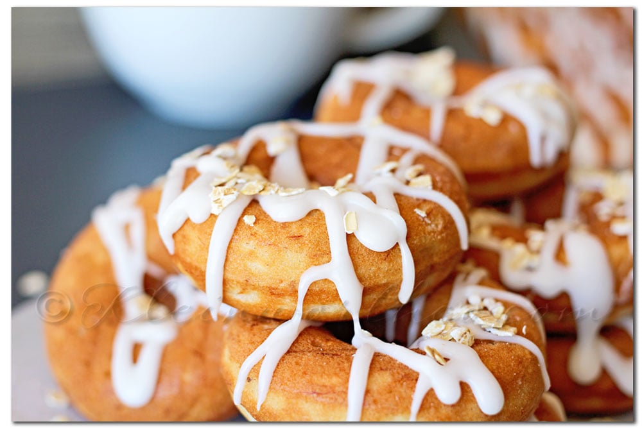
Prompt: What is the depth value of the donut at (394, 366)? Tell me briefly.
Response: The depth of the donut at (394, 366) is 21.6 cm.

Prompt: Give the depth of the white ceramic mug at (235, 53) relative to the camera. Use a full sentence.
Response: From the lens, the white ceramic mug at (235, 53) is about 35.6 cm away.

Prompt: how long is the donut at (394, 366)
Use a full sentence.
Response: The object referred to as the donut at (394, 366) is roughly 7.0 cm long.

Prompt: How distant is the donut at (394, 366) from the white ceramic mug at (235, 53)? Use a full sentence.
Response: The actual distance between the white ceramic mug at (235, 53) and the donut at (394, 366) is close to 17.3 cm.

